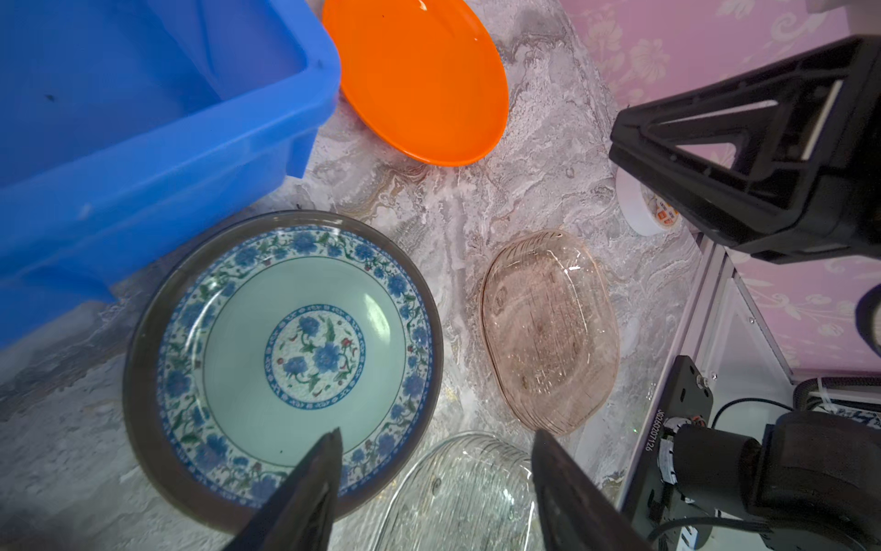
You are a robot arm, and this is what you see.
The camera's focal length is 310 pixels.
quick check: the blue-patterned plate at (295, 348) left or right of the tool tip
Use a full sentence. For alignment with the blue-patterned plate at (295, 348), the direction of travel is left.
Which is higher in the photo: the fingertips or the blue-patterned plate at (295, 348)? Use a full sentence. The blue-patterned plate at (295, 348) is higher in the photo.
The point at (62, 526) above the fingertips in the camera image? No.
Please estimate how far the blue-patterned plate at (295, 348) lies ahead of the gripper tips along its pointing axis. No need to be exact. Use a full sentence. The forward offset of the blue-patterned plate at (295, 348) from the gripper's fingertips along the gripper's axis is 8 cm.
